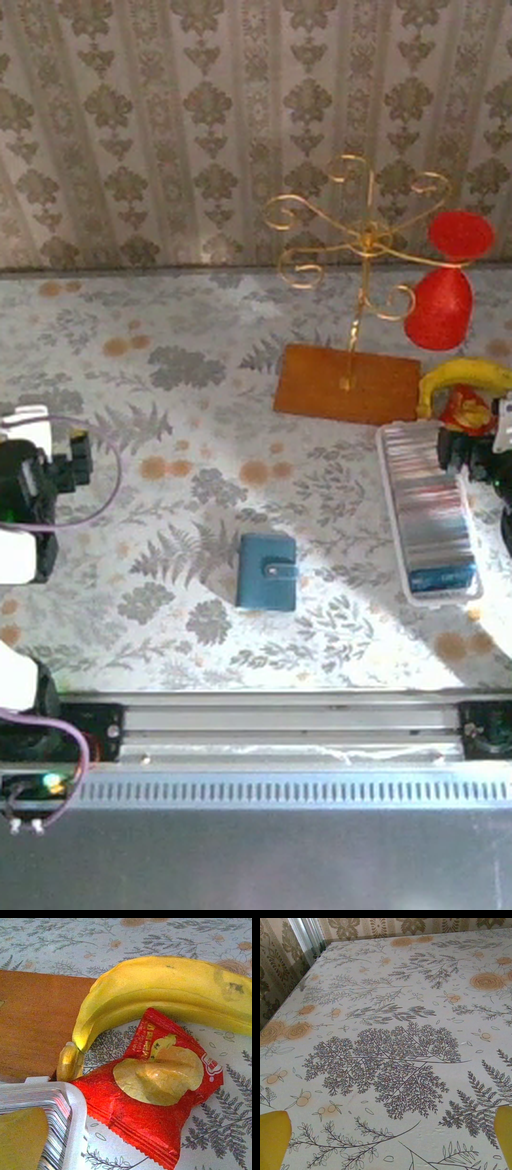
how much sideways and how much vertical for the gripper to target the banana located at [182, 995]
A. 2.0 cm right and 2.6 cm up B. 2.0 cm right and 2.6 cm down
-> A.
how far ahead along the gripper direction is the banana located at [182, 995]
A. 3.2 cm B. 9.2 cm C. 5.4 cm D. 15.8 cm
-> B.
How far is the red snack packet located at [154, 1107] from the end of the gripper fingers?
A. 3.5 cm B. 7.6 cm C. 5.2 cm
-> A.
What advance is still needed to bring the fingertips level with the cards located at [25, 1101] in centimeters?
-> 1.6 cm
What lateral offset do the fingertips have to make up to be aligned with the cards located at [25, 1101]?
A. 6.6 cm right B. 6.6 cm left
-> B.
